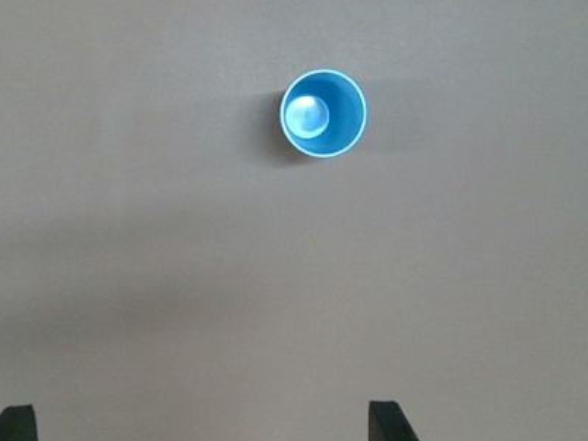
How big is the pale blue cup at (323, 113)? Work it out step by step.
Physical span ~ 8.5 cm
Edges: (323, 69), (323, 156)
Span in the image = 156 - 69 = 87 px
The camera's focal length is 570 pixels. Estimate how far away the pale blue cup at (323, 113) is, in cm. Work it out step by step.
Distance = focal length * physical span / span in the image = 570 * 8.5 / 87 = 55.7 cm
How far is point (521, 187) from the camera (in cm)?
63.0
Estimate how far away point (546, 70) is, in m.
0.613
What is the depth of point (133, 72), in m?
0.608
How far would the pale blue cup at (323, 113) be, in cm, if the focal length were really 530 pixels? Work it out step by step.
Distance = focal length * physical span / span in the image = 530 * 8.5 / 87 = 51.8 cm
